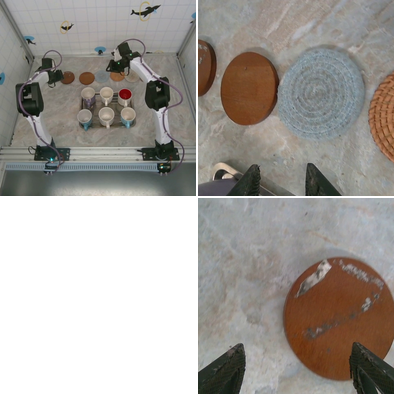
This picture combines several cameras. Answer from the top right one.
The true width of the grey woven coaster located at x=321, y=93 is 10 centimetres.
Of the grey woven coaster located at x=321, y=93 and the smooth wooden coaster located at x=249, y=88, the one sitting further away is the smooth wooden coaster.
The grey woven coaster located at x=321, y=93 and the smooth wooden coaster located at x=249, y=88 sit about 11 centimetres from each other.
